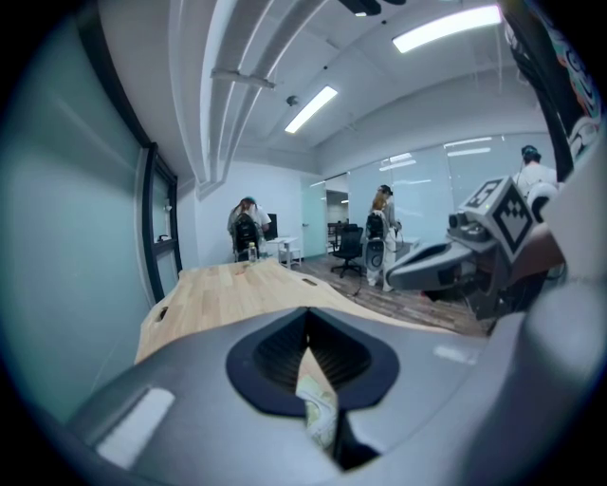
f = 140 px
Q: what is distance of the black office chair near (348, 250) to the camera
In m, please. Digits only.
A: 2.96
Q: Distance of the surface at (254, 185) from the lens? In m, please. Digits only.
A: 3.05
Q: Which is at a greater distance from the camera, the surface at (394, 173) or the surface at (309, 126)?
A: surface at (309, 126)
